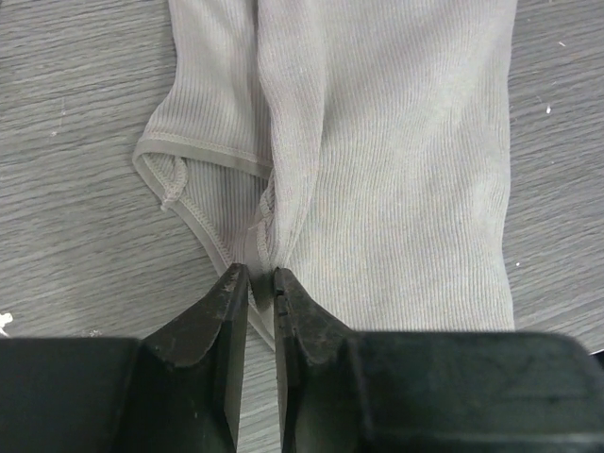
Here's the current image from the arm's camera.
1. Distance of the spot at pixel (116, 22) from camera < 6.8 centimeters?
No.
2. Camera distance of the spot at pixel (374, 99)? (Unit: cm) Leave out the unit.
17.0
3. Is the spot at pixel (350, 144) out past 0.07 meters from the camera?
Yes.
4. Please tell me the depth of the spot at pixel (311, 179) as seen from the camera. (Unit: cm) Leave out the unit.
16.1
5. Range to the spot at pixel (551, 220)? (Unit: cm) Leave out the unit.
21.6
